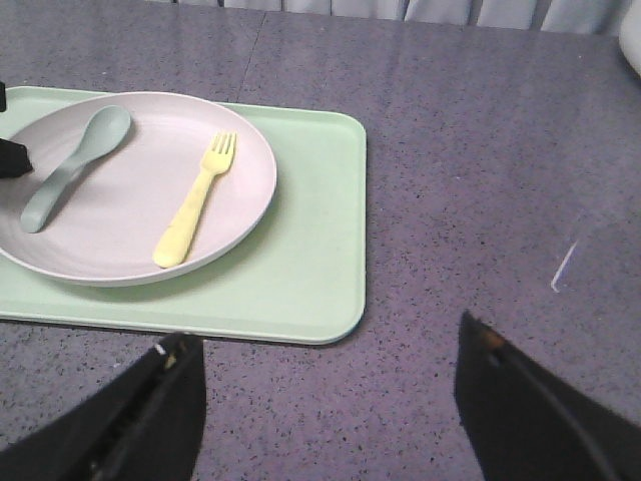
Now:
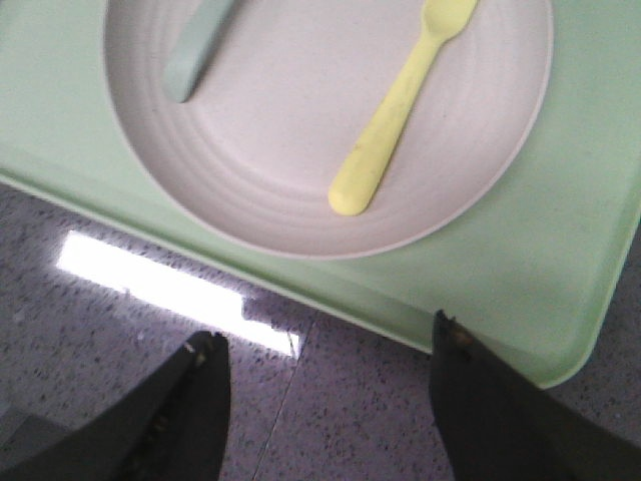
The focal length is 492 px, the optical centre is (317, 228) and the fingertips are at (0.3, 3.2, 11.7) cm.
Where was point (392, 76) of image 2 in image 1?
[186, 192]
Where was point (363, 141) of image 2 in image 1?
[172, 223]
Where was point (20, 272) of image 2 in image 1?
out of view
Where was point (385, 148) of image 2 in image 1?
[189, 224]
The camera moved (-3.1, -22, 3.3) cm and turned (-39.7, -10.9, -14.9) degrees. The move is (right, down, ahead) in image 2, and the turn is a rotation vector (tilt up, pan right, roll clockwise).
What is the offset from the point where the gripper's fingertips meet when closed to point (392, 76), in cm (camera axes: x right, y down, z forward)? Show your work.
Same point in image 1: (186, 192)
Lens distortion: small
Corrected for the turn = (186, 192) rotated by (39.7, 10.9, 14.9) degrees = (329, -269)
Shift in y = -269 − 76 = -345 px
Pixels from centre = -269 − 228 = -497 px
Depth = (focal length × move down − pixels from centre × move ahead) ÷ shift = (492 × (-22) − (-497) × 3.3) ÷ (-345) = (-10824 − (-1640.1)) ÷ (-345) = -9183.9 ÷ (-345) = 26.6 cm
Right of the camera = (x − centre x) × depth ÷ focal length = (392 − 317) × 26.6 ÷ 492 = 4.1 cm
Down from the camera = (y − centre y) × depth ÷ focal length = (76 − 228) × 26.6 ÷ 492 = -8.2 cm
From the fingertips = (right, down, depth) − fingertips = (4.1, -8.2, 26.6) − (0.3, 3.2, 11.7) = (3.8, -11.4, 14.9) cm
Between the fingers? no
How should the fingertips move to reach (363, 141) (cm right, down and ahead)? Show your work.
Same point in image 1: (172, 223)
Lens distortion: small
Corrected for the turn = (172, 223) rotated by (39.7, 10.9, 14.9) degrees = (304, -217)
Shift in y = -217 − 141 = -358 px
Pixels from centre = -217 − 228 = -445 px
Depth = (focal length × move down − pixels from centre × move ahead) ÷ shift = (492 × (-22) − (-445) × 3.3) ÷ (-358) = (-10824 − (-1468.5)) ÷ (-358) = -9355.5 ÷ (-358) = 26.1 cm
Right of the camera = (x − centre x) × depth ÷ focal length = (363 − 317) × 26.1 ÷ 492 = 2.4 cm
Down from the camera = (y − centre y) × depth ÷ focal length = (141 − 228) × 26.1 ÷ 492 = -4.6 cm
From the fingertips = (right, down, depth) − fingertips = (2.4, -4.6, 26.1) − (0.3, 3.2, 11.7) = (2.1, -7.8, 14.4) cm
Between the fingers? no
